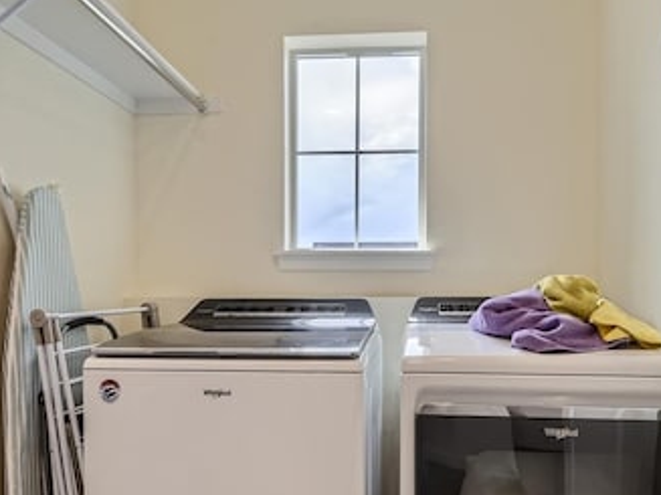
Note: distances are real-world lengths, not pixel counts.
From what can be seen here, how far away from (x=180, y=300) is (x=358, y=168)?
2.92 ft

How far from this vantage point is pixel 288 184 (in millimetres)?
2403

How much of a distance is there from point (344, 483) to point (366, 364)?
0.91ft

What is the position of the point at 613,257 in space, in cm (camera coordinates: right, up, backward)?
(100, -4, -205)

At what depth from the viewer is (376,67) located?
2456 mm

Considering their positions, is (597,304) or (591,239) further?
(591,239)

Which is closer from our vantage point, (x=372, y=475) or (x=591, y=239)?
(x=372, y=475)

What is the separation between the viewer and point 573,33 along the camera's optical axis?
225 cm

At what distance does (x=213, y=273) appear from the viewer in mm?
2378

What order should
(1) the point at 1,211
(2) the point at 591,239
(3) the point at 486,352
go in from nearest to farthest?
(3) the point at 486,352 < (1) the point at 1,211 < (2) the point at 591,239

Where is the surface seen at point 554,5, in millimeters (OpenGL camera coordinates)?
(854, 913, -2271)

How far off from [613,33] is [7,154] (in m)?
1.97

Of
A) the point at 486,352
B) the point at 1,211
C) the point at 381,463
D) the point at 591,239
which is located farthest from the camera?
the point at 591,239

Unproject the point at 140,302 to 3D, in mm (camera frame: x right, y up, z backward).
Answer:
(-752, -223, -2361)

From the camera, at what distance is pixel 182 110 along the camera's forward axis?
242 centimetres

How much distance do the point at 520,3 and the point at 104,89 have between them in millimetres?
1577

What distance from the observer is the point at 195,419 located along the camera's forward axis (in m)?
1.32

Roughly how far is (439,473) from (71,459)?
0.93 metres

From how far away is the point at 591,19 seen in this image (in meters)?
2.25

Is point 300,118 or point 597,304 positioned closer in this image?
point 597,304

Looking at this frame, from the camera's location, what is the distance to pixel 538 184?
7.40ft

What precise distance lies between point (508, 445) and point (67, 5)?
1.48 m

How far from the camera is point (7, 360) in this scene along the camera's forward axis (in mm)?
1433
